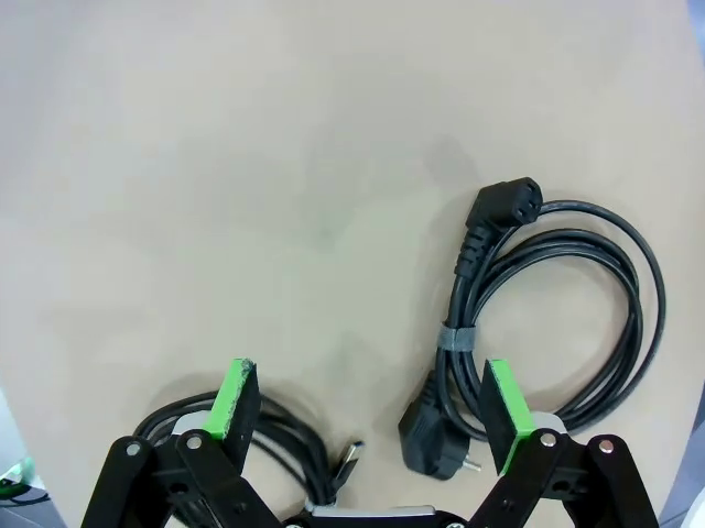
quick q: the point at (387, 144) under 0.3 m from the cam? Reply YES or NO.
YES
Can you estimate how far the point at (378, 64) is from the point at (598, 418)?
about 263 mm
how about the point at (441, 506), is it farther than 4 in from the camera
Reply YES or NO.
YES
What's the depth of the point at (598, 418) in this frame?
about 222 mm
